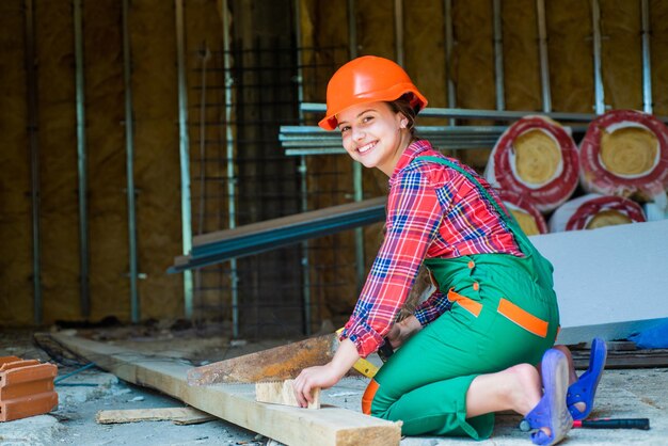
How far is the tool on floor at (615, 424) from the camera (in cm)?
233.5
